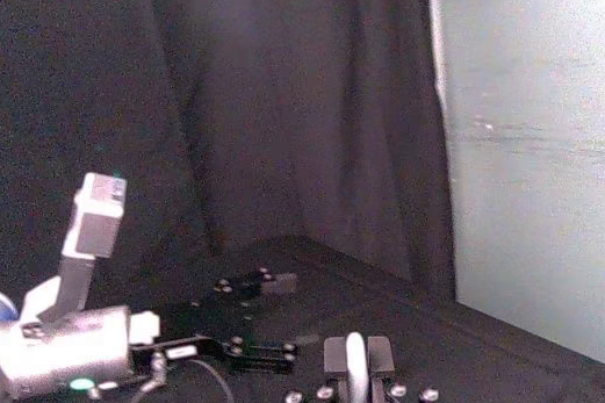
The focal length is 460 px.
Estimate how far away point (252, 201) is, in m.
0.888
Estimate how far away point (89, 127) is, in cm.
72.1
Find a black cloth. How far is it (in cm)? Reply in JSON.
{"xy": [292, 4], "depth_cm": 82.1}
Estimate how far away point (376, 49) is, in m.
0.876
